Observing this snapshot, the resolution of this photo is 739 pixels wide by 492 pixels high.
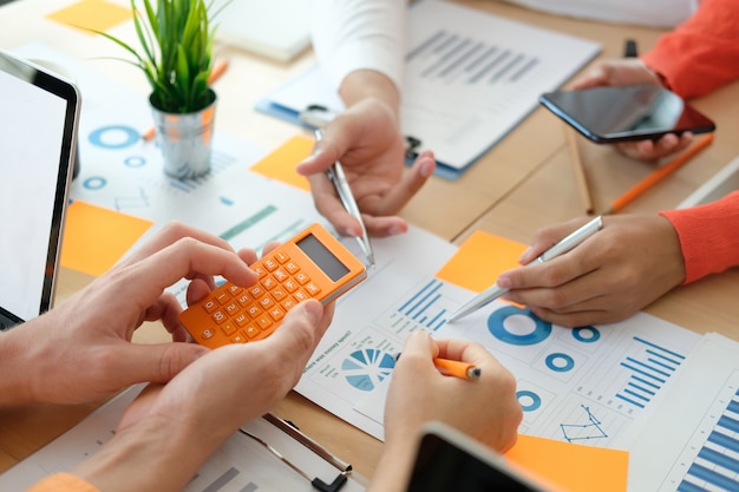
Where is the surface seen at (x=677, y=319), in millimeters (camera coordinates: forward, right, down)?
(884, 327, 78)

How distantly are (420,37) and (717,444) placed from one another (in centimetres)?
88

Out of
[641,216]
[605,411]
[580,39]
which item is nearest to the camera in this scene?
[605,411]

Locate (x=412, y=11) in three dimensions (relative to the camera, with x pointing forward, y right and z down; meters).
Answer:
(1.46, 0.08, -0.41)

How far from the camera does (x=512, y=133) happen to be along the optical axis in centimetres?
119

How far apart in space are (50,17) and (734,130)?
111 cm

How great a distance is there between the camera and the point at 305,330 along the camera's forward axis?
69 cm

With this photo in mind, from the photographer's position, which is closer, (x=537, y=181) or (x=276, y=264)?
(x=276, y=264)

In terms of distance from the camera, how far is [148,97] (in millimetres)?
1108

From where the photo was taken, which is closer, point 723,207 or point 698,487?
point 698,487

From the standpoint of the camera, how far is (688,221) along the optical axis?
0.92 meters

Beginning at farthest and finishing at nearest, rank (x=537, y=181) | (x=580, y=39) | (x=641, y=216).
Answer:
(x=580, y=39) → (x=537, y=181) → (x=641, y=216)

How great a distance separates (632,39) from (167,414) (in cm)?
108

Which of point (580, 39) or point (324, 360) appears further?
point (580, 39)

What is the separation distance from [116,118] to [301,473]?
0.68 m

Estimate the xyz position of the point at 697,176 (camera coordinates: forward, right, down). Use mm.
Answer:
(1101, 434, -92)

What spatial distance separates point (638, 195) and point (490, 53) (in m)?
0.42

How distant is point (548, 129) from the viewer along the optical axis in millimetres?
1192

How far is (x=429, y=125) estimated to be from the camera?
3.90 feet

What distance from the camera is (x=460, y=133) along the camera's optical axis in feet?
3.84

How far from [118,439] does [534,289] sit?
0.44m

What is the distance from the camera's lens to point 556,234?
0.90 m

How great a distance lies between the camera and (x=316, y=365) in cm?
81
